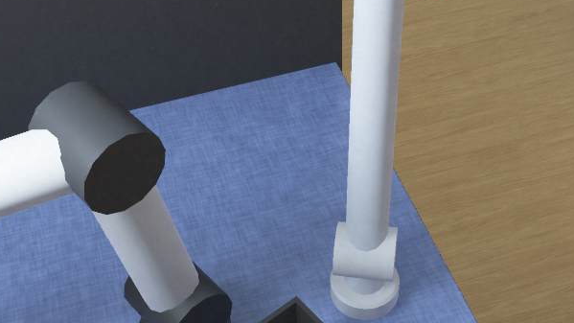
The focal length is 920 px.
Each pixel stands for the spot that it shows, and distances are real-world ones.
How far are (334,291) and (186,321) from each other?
0.237m

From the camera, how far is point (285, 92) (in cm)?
162.3

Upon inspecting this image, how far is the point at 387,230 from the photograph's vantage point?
4.006ft

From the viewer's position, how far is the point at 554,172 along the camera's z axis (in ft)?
8.092

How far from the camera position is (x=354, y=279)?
1262mm

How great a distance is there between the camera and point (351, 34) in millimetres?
2898

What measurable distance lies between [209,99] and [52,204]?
1.092 feet

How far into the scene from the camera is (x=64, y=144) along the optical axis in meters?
0.907

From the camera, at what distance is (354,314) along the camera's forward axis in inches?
50.59

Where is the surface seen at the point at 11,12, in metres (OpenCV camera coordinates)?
(-0.419, -0.226, 1.400)

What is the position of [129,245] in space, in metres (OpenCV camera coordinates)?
(-0.176, 0.094, 1.034)

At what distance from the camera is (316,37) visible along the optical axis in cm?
161.9

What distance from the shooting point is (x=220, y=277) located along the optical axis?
1.354 m

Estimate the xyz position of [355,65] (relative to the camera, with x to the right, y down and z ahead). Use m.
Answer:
(0.080, -0.112, 1.072)
